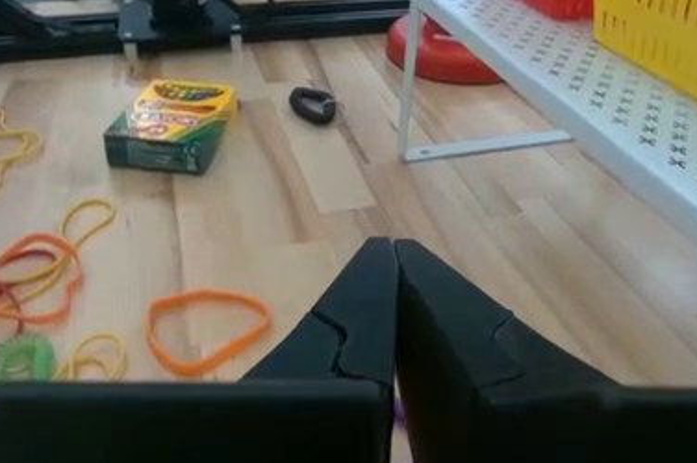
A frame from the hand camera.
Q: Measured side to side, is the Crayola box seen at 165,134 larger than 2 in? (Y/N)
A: Y
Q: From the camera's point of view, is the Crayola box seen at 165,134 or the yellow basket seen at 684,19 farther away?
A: The Crayola box.
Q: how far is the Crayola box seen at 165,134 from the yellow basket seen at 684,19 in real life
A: 33.4 cm
